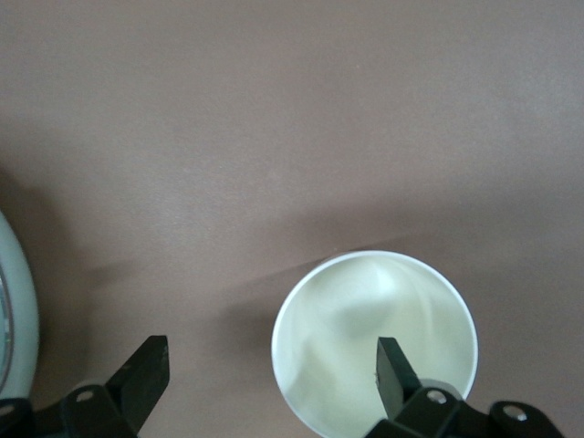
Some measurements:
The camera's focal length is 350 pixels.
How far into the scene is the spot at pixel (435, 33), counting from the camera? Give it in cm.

20.7 cm

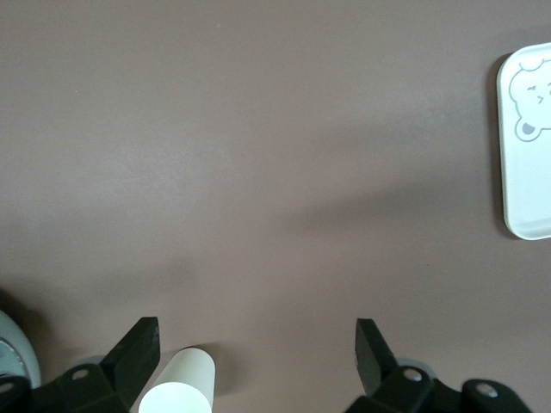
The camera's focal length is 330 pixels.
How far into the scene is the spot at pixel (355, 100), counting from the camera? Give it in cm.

38.1 cm

